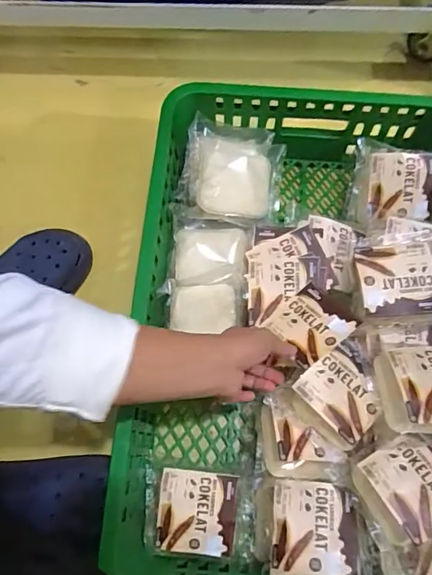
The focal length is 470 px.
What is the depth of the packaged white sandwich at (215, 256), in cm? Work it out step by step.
Edges: (173, 247), (250, 247)
Real size ~ 10.1 cm
Size in the image = 250 - 173 = 77 px
Distance = focal length * real size / size in the image = 470 * 10.1 / 77 = 61.6 cm
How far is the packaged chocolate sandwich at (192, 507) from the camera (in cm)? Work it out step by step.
Edges: (147, 512), (237, 512)
Real size ~ 10.6 cm
Size in the image = 237 - 147 = 90 px
Distance = focal length * real size / size in the image = 470 * 10.6 / 90 = 55.4 cm
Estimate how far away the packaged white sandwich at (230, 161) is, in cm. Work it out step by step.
Edges: (239, 128), (222, 219)
Real size ~ 12.9 cm
Size in the image = sqrt((239 - 222)**2 + (219 - 128)**2) = 93 px
Distance = focal length * real size / size in the image = 470 * 12.9 / 93 = 65.2 cm
